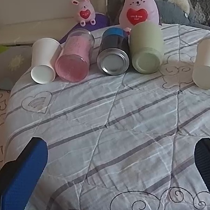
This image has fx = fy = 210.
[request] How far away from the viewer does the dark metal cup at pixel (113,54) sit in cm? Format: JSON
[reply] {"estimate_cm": 39.4}
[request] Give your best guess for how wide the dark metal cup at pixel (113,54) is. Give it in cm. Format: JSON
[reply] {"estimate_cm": 5.5}
